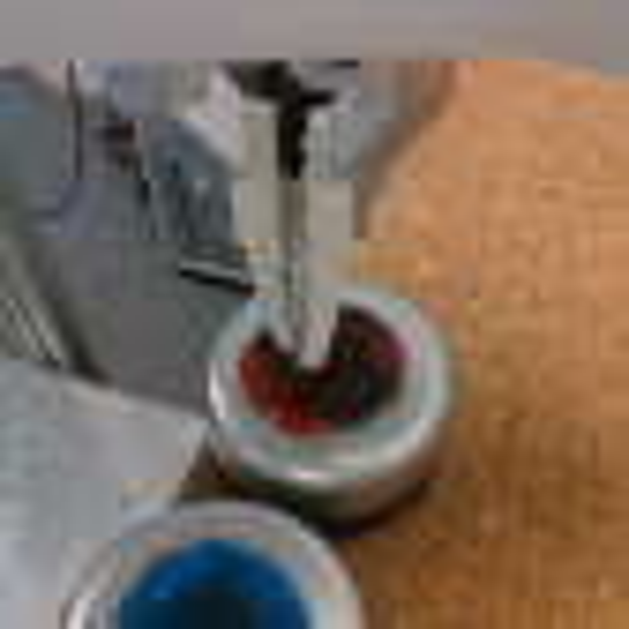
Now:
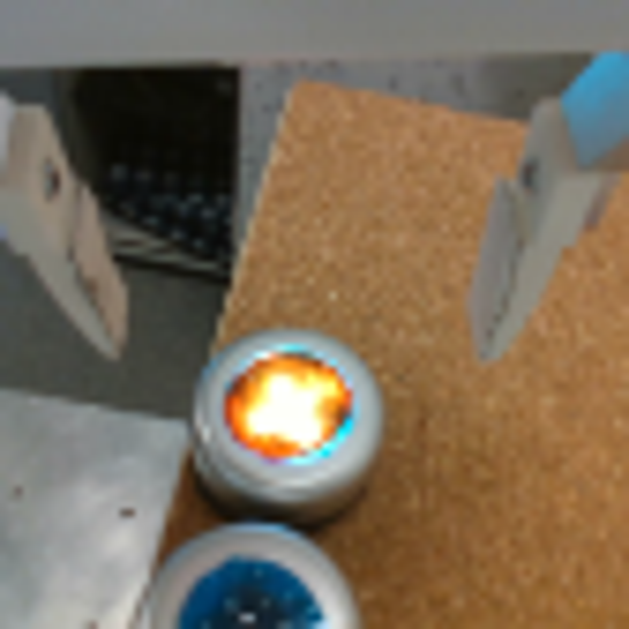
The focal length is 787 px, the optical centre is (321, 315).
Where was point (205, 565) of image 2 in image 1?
[170, 544]
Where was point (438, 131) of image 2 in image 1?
[578, 92]
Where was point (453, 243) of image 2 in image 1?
[582, 215]
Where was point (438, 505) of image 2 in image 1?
[521, 527]
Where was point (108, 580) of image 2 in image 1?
hidden
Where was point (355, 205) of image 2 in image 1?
[463, 169]
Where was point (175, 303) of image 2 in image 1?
hidden
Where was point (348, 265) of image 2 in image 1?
[443, 233]
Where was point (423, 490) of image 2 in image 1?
[502, 505]
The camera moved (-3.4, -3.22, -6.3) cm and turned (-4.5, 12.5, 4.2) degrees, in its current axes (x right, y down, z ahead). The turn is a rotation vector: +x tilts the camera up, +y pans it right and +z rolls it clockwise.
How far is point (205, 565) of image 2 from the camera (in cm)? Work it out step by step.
In image 1: (170, 544)
Lens distortion: small
Corrected for the turn = (170, 544) rotated by (4.5, -12.5, -4.2) degrees = (3, 508)
Parallax in x = 3 - 205 = -202 px
Pixels from centre = 3 - 321 = -318 px
Depth = (focal length × move right - pixels from centre × move ahead) / parallax = (787 × (-3.4) - (-318) × (-6.3)) / (-202) = (-2675.8 - 2003.4) / (-202) = -4679.2 / (-202) = 23.2 cm
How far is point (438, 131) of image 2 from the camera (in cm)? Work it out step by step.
In image 1: (578, 92)
Lens distortion: small
Corrected for the turn = (578, 92) rotated by (4.5, -12.5, -4.2) degrees = (384, 23)
Parallax in y = 23 - 131 = -108 px
Pixels from centre = 23 - 315 = -292 px
Depth = (focal length × move down - pixels from centre × move ahead) / parallax = (787 × (-3.22) - (-292) × (-6.3)) / (-108) = (-2534.14 - 1839.6) / (-108) = -4373.74 / (-108) = 40.5 cm
